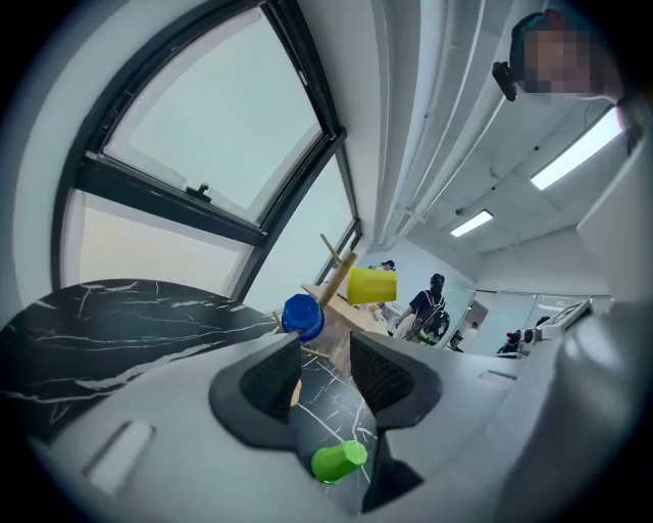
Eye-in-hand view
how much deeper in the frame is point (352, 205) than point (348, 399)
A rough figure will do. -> Around 1.7 m
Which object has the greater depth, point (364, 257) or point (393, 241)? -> Point (364, 257)
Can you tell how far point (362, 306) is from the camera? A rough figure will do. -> Around 1.6 m
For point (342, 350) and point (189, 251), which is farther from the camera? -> Point (342, 350)
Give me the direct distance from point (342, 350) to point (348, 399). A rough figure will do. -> Around 1.9 m
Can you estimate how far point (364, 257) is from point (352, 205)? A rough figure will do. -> Around 2.3 m
